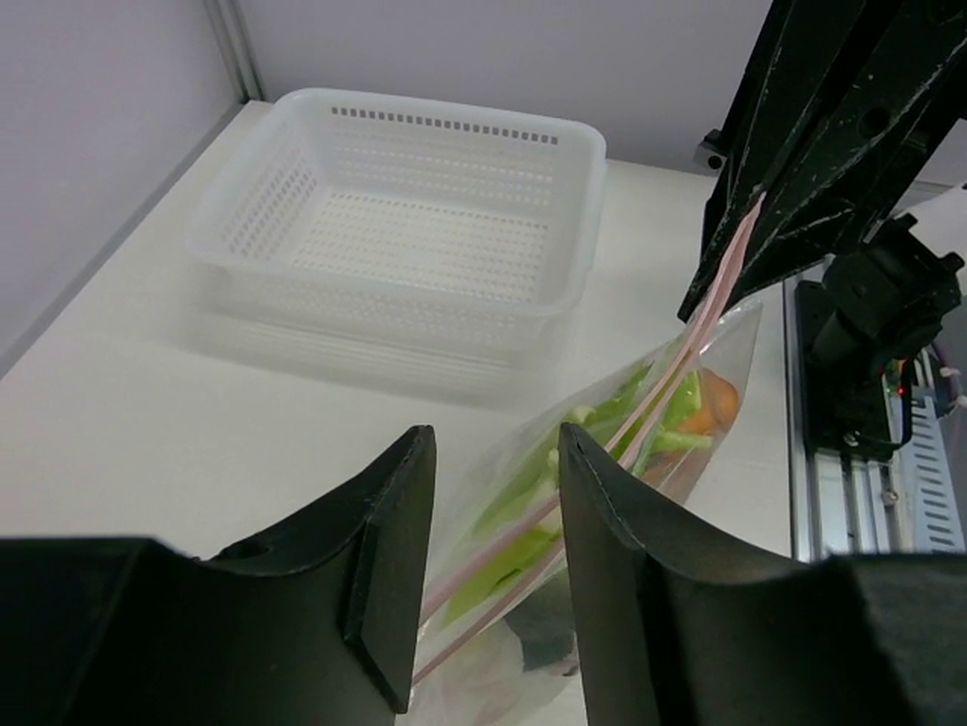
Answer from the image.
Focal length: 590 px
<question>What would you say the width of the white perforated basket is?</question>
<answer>352 mm.</answer>
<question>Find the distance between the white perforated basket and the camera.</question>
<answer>665 mm.</answer>
